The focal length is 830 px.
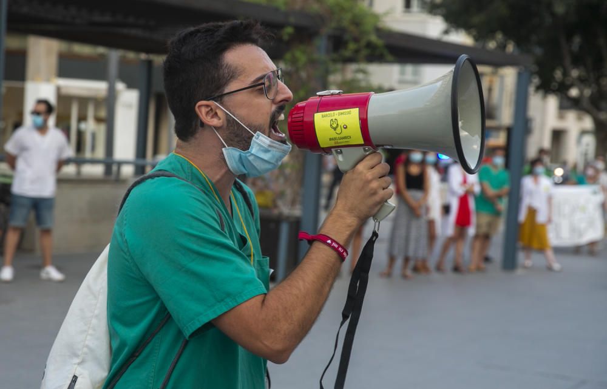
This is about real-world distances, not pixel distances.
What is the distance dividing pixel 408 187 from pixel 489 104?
41666 millimetres

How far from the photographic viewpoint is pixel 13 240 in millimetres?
8477

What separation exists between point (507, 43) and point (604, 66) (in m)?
2.80

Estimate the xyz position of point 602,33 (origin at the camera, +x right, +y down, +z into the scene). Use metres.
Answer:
(7.96, -4.28, 22.19)

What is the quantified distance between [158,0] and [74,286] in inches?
120

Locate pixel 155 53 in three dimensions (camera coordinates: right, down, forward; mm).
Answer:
(-2441, -2317, 13711)

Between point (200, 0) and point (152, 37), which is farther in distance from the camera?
point (152, 37)

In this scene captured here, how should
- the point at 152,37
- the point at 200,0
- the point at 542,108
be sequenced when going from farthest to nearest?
the point at 542,108 > the point at 152,37 > the point at 200,0

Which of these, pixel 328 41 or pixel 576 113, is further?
pixel 576 113

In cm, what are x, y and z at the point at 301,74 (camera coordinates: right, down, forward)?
(-3, -143, 995)

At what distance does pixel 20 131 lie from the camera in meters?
8.74

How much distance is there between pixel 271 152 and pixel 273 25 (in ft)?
25.1

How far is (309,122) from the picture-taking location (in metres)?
2.32

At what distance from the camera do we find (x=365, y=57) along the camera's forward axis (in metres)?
10.6

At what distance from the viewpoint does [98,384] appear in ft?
6.83

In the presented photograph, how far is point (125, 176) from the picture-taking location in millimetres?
12656

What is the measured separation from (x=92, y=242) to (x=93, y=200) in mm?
580

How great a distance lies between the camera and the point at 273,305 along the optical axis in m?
1.92

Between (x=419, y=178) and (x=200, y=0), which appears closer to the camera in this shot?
(x=200, y=0)

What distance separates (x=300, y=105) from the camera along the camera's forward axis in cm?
236

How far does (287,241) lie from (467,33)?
1607cm

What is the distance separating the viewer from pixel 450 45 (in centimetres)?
1111

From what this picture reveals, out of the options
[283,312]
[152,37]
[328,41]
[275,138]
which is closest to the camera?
[283,312]
